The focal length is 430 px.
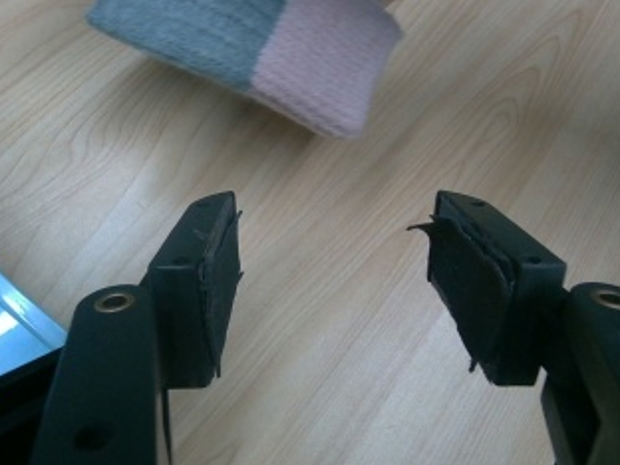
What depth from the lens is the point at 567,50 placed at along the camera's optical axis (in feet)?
1.013

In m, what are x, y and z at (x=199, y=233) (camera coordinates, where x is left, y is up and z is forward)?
(0.023, 0.000, 0.090)

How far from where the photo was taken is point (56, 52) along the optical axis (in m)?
0.236

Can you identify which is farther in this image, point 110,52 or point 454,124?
point 454,124

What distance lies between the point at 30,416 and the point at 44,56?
0.233 metres

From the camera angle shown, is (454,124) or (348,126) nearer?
(348,126)

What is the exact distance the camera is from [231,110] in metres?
0.242

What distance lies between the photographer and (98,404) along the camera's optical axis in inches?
2.12

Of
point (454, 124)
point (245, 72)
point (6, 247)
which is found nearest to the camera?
point (245, 72)

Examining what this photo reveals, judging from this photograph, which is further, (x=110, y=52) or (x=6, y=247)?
(x=110, y=52)

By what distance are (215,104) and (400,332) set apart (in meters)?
0.158

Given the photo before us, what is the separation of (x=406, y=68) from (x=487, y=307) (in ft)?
0.746

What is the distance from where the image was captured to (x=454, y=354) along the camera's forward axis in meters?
0.215

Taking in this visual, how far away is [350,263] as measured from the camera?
22.2 centimetres

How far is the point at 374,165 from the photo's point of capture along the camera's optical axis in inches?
9.65

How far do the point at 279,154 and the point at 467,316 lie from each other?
0.165m

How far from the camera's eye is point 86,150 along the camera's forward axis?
21.8 centimetres

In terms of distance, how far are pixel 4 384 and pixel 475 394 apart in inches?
7.89

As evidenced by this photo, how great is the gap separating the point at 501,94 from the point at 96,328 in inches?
11.31

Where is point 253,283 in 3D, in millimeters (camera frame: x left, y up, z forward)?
(28, -25, 209)

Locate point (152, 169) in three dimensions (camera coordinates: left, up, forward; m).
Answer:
(0.081, 0.032, 0.221)

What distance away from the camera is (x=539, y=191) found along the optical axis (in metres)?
0.260

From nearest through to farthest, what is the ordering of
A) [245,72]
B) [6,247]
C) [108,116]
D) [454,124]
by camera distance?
[245,72] < [6,247] < [108,116] < [454,124]
